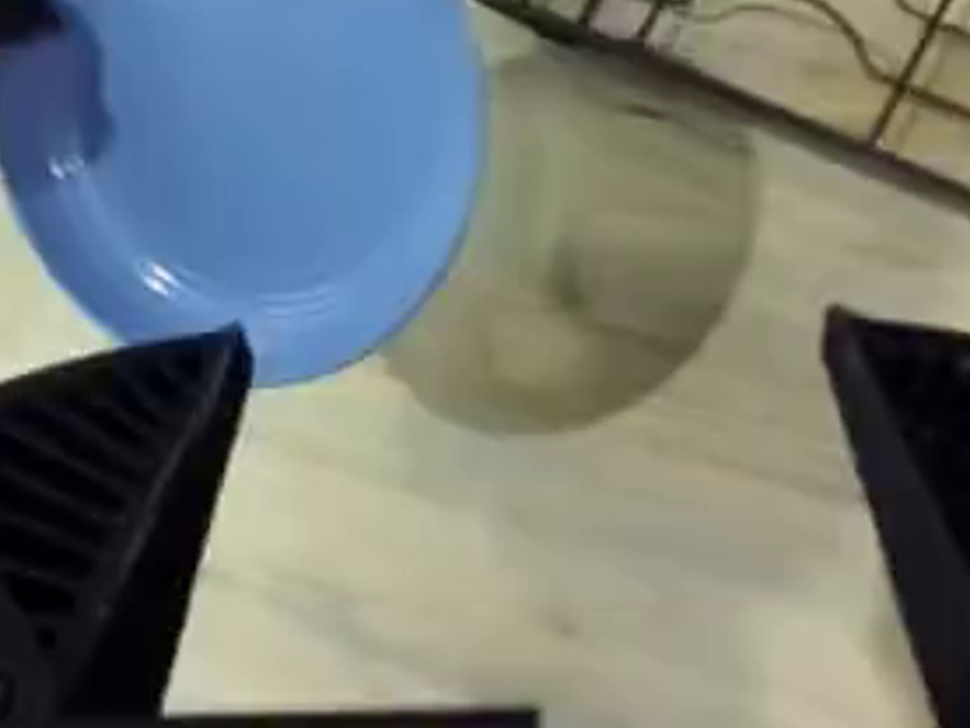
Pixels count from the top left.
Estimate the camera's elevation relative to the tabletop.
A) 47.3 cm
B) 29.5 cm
A
